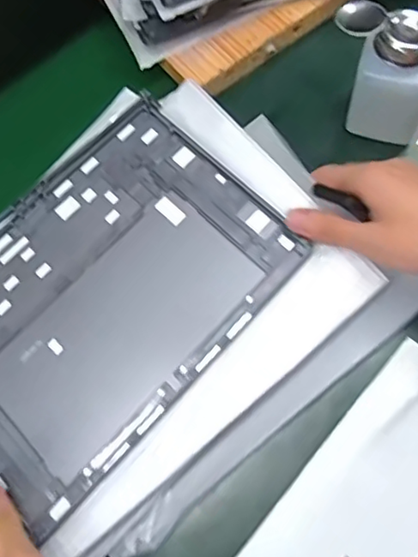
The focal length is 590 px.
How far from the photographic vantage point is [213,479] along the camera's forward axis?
0.400 m

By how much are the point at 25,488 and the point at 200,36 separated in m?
0.361

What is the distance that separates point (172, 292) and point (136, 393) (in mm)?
68

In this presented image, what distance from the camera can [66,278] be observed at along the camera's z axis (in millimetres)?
403

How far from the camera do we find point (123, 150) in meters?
0.425

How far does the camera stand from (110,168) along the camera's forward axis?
0.422 metres

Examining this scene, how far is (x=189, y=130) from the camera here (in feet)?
1.385

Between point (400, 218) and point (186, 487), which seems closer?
point (400, 218)

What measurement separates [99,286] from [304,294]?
0.137m

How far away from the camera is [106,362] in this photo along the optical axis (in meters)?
0.390

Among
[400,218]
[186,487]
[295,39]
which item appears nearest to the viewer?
[400,218]

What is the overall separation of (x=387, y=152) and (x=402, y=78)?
82 millimetres

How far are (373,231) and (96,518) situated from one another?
23.7 centimetres

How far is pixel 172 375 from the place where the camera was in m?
0.384

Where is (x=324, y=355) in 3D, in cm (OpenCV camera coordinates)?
(7.7, 4.9, 40.5)

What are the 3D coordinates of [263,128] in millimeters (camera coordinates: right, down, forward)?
(43, -117, 448)

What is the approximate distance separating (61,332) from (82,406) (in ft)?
0.159

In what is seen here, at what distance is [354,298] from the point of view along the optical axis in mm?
395

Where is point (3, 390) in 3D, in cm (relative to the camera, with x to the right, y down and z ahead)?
(-13.0, 6.9, 38.7)

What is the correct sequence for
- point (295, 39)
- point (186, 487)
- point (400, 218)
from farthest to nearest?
point (295, 39) → point (186, 487) → point (400, 218)

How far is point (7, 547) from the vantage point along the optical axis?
1.078 feet
